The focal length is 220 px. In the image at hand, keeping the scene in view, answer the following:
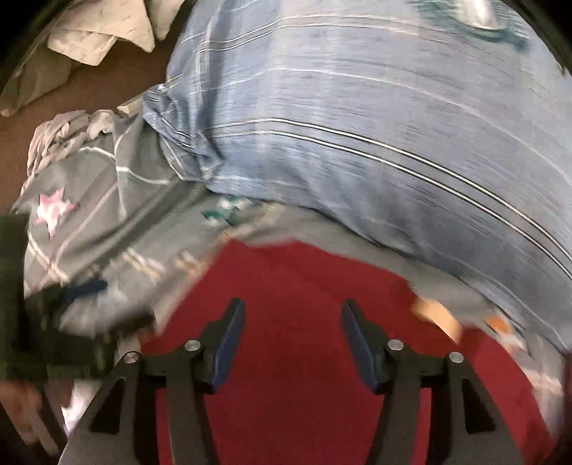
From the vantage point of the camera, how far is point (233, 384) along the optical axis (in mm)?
123

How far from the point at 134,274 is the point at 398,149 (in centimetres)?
32.0

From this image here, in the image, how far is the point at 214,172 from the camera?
1.073 ft

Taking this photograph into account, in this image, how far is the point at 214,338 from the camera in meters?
0.08

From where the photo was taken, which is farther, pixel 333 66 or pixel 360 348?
pixel 333 66

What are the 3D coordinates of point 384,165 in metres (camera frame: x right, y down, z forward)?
(0.092, -0.077, 0.191)

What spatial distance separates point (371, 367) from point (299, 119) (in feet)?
0.77

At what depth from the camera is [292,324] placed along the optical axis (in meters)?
0.15

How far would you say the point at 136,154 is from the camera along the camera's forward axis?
0.26m

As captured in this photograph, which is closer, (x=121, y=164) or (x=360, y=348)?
(x=360, y=348)

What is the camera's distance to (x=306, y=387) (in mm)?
124

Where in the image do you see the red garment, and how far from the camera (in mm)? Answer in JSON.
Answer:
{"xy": [304, 286], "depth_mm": 177}

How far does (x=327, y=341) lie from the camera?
0.15m

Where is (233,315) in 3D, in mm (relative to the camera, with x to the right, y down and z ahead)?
(-26, 33, 96)

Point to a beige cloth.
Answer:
[100, 32]

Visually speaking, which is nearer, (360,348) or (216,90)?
(360,348)

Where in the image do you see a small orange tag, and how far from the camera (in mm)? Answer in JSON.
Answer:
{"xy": [435, 315], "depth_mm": 153}

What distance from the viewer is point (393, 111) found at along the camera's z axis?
165 mm

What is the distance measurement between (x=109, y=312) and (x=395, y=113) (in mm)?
368

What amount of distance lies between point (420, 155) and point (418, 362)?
0.18m
